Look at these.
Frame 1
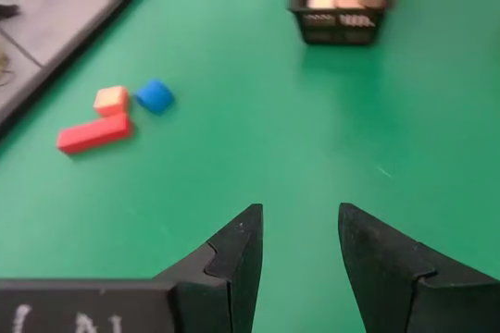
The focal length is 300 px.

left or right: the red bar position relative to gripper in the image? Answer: Left.
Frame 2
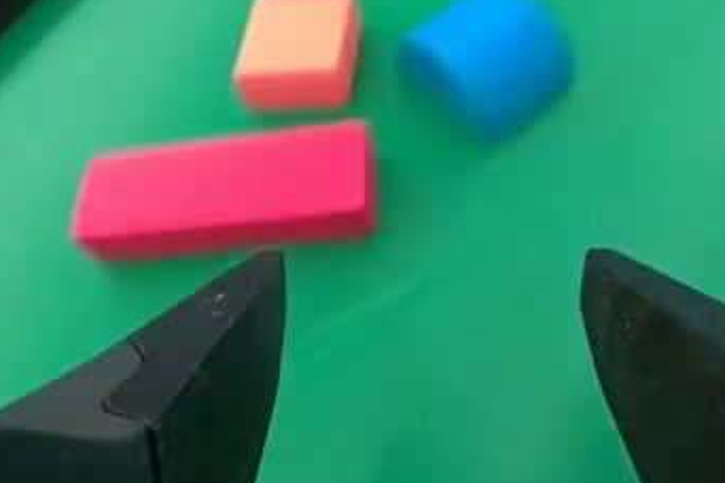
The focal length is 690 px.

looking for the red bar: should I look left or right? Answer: Left.
